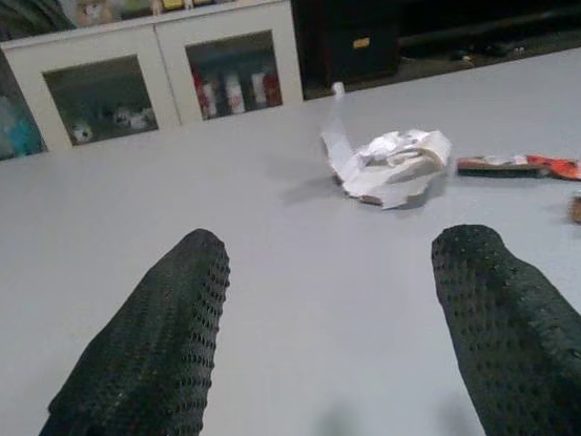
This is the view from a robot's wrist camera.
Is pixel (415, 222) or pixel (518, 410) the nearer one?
pixel (518, 410)

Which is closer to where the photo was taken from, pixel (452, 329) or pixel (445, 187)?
pixel (452, 329)

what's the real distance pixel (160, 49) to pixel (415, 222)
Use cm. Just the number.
96.8

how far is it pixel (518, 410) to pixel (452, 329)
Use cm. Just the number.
3.0

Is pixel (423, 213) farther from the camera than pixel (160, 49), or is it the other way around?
pixel (160, 49)

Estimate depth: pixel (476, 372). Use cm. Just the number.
8.3

